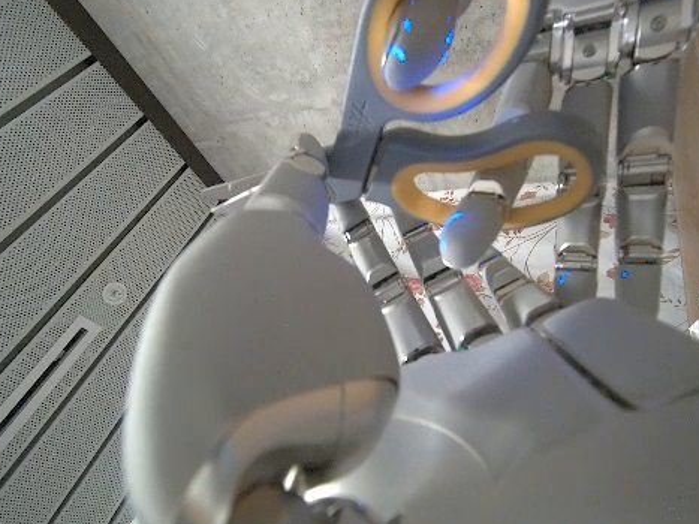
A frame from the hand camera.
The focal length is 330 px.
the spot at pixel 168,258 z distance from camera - 1.373 m
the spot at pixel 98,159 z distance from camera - 1.191 m
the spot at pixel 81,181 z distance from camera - 1.159 m
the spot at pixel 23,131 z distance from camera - 1.056 m
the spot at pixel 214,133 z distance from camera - 1.334 m
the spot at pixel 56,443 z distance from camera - 1.109 m
